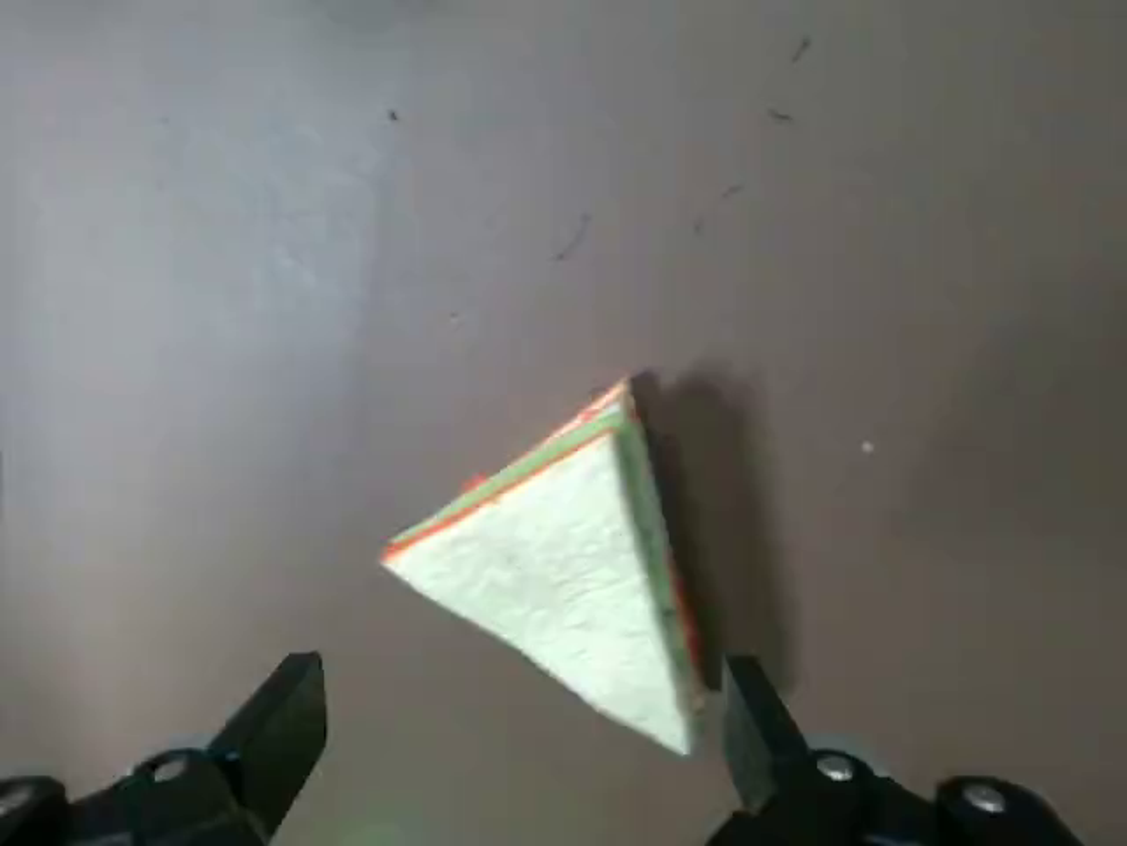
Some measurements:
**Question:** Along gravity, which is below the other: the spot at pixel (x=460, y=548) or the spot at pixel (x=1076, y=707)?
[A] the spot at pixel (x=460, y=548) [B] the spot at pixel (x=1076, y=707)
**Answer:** B

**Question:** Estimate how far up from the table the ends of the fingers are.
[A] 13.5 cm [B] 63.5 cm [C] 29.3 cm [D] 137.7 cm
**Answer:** A

